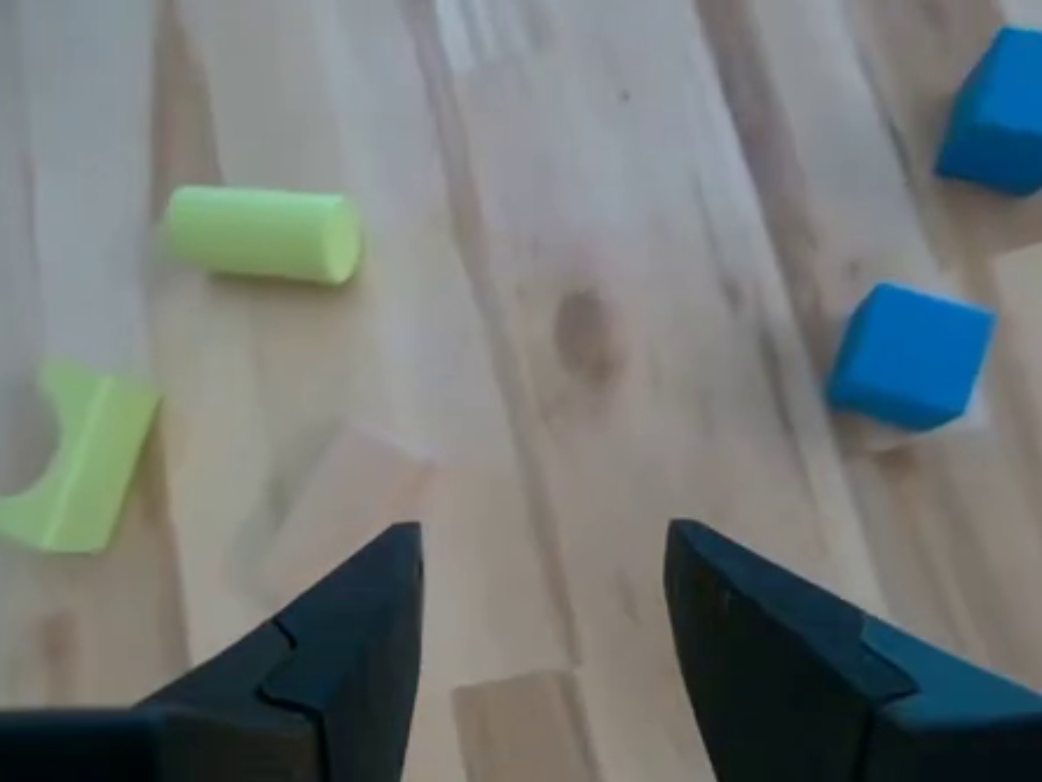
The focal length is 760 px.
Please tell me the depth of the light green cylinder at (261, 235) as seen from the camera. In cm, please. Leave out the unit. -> 25.2
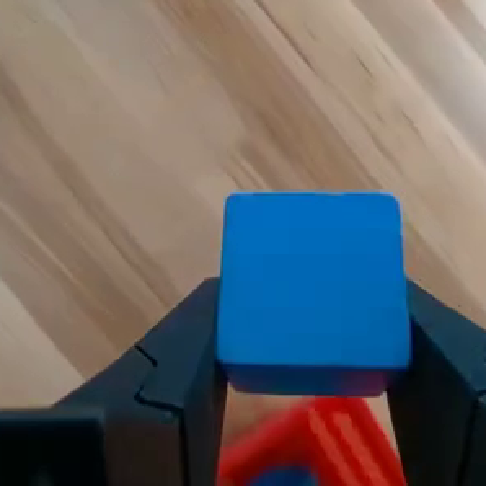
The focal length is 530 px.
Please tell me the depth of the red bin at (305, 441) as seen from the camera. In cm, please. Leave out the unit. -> 21.8
